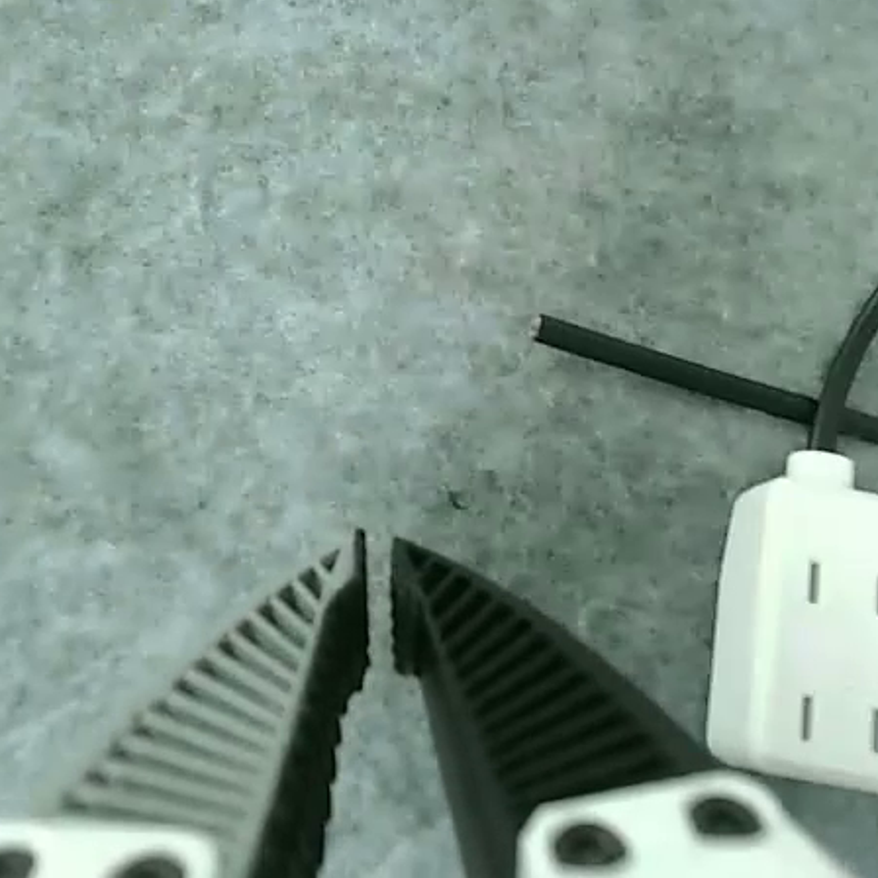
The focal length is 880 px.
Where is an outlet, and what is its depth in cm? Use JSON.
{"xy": [818, 647], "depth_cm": 14.4}
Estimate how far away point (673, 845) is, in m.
0.06
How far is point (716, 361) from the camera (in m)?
0.17
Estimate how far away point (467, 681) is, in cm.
9.0
